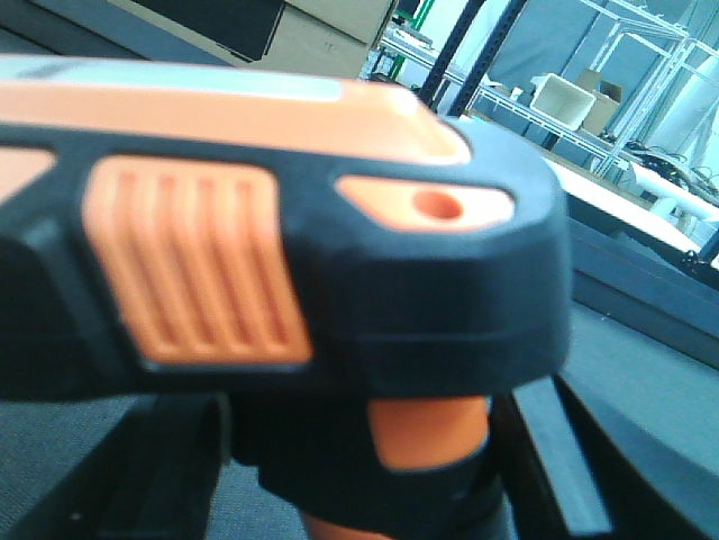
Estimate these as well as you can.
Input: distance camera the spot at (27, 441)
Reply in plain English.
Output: Its depth is about 24.0 centimetres.
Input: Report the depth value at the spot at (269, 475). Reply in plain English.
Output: 9.4 centimetres.
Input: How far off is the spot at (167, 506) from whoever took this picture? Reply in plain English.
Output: Looks like 7.5 centimetres.
